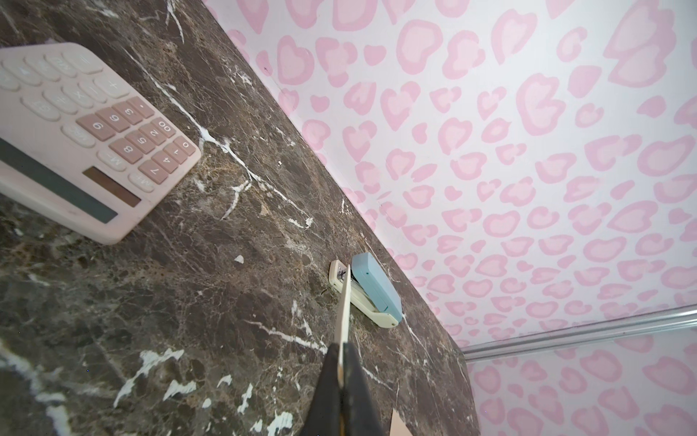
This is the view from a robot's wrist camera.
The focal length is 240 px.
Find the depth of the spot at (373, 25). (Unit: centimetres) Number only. 39.9
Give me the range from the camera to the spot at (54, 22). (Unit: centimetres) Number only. 20.4
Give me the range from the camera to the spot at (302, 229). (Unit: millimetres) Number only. 361
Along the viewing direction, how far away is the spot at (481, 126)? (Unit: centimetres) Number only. 45.0
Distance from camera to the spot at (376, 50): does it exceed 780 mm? Nope.
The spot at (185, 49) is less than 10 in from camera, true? Nope.
